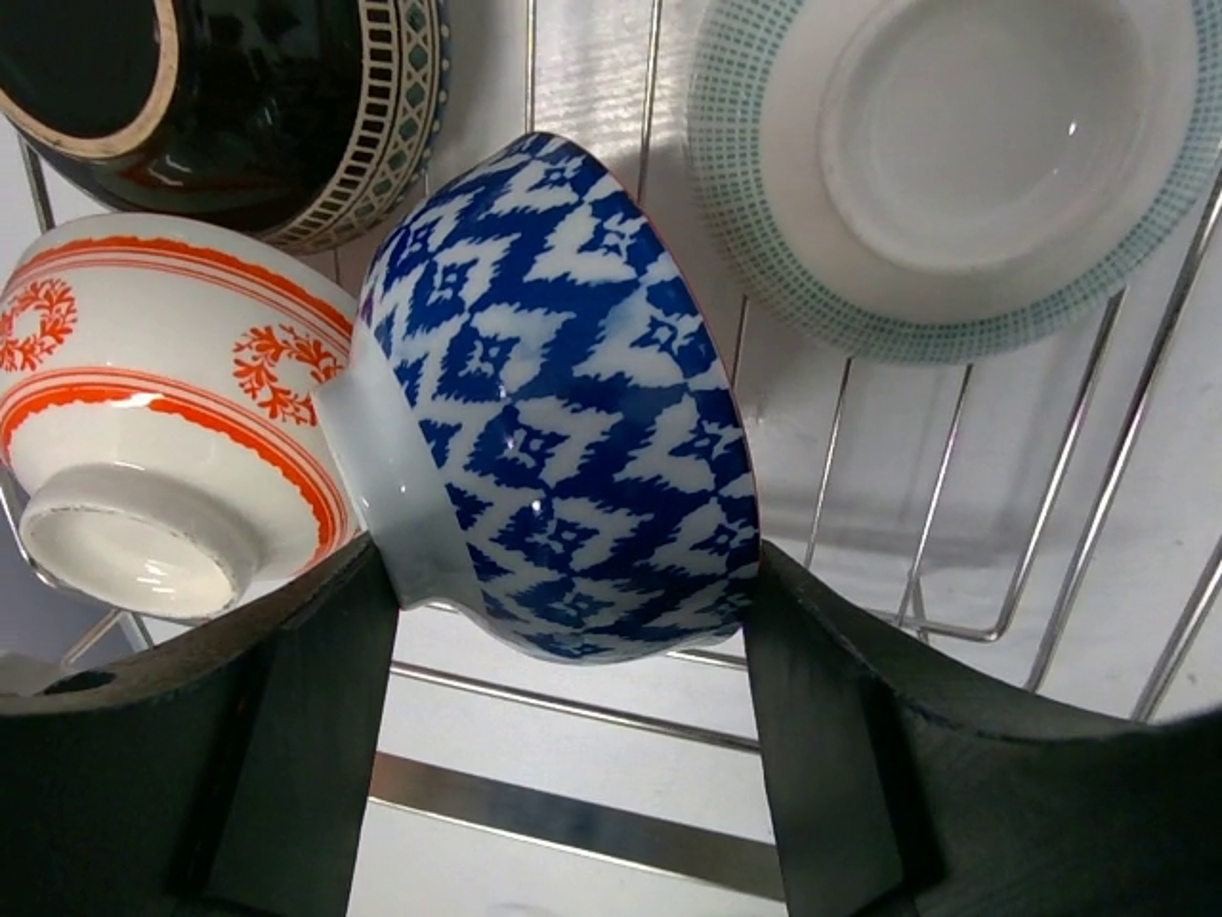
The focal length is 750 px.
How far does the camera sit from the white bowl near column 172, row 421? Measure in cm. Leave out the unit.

16.3

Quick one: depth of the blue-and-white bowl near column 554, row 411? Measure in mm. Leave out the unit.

113

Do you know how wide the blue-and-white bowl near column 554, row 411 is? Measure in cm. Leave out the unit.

6.6

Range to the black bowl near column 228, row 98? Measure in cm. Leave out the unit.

15.3

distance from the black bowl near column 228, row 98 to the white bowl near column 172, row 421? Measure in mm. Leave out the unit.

69

